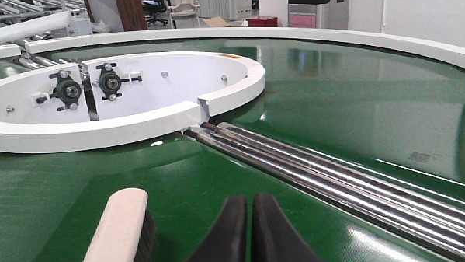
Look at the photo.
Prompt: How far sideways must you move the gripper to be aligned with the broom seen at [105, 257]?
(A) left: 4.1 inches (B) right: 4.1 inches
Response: A

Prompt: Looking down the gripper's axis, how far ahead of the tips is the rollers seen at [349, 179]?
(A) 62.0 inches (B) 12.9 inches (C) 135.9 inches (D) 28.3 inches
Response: B

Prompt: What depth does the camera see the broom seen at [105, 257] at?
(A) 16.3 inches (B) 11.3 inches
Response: B

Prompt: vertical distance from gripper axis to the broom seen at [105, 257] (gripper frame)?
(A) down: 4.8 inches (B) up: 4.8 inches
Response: A

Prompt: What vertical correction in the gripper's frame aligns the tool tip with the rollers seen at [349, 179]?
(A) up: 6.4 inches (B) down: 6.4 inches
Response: B

